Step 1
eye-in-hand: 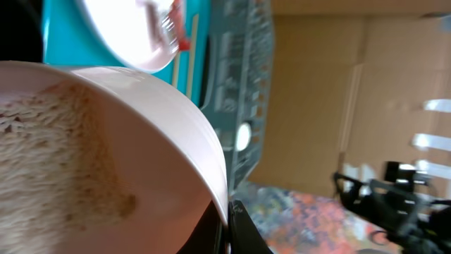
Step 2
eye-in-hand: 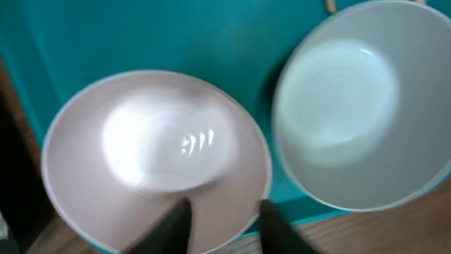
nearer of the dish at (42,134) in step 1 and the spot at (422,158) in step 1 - the dish at (42,134) in step 1
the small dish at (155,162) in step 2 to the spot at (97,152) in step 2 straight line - 0.04 m
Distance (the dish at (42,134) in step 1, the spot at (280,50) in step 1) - 1.02 m
